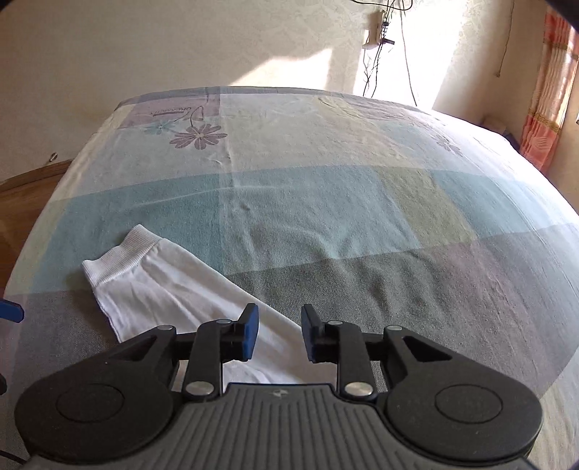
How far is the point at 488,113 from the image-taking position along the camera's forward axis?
4.864ft

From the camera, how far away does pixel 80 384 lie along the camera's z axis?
48 millimetres

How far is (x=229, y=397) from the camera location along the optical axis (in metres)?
0.054

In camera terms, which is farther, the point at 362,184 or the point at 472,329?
the point at 362,184

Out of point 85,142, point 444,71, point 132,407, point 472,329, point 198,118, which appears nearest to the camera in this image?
point 132,407

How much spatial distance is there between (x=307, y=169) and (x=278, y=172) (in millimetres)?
45

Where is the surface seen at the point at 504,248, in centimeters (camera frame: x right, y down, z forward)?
(34.0, 0.0, 30.6)

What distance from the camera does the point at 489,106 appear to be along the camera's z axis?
1.432 metres

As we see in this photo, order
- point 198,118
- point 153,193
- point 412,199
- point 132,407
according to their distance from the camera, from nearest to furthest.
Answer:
point 132,407 → point 153,193 → point 412,199 → point 198,118

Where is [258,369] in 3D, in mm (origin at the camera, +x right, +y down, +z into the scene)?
(-16, 87, 181)

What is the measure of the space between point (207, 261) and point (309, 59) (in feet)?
4.251

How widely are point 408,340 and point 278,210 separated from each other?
24.1cm

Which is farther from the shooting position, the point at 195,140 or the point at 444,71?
the point at 444,71

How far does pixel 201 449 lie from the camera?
38 millimetres

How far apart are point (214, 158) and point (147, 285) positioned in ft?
0.775

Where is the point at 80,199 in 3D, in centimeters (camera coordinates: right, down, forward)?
(-28.7, -7.0, 30.5)

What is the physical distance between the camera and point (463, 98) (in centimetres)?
137.2

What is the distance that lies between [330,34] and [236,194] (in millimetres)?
1244

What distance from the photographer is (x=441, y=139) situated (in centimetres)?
57.7

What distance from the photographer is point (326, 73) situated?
116.8 centimetres

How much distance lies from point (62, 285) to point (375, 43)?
1588 mm

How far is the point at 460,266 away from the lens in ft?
0.890

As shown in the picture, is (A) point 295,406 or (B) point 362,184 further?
(B) point 362,184
